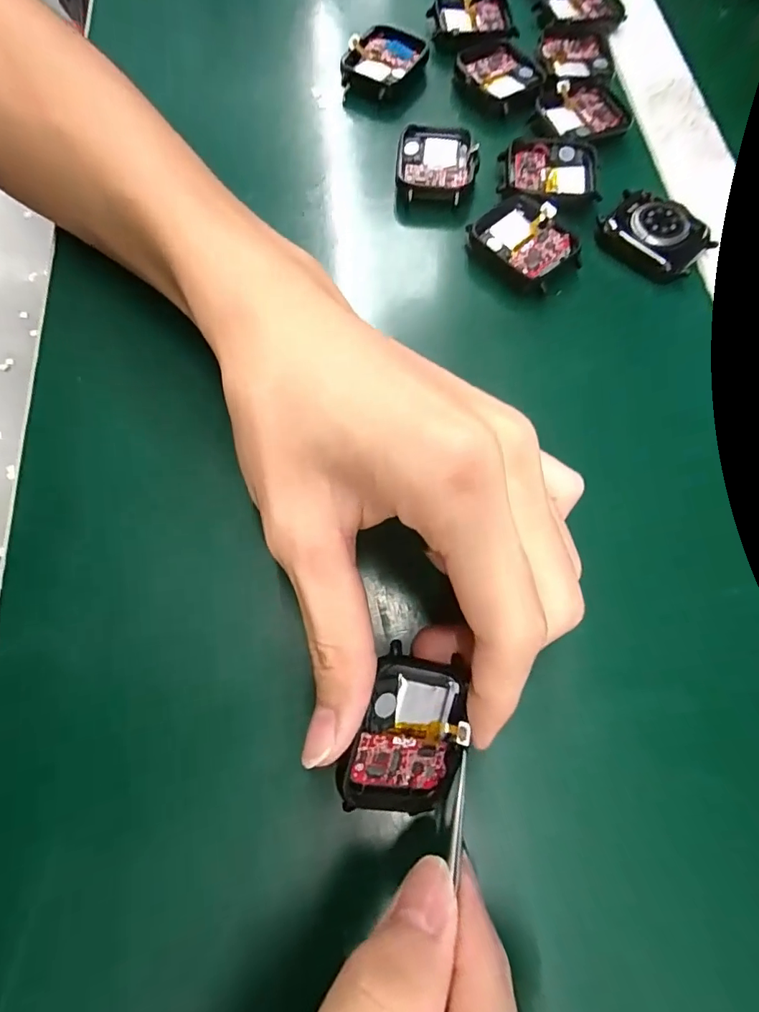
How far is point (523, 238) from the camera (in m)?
0.20
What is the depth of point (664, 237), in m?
0.21
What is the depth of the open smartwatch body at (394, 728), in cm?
14.2
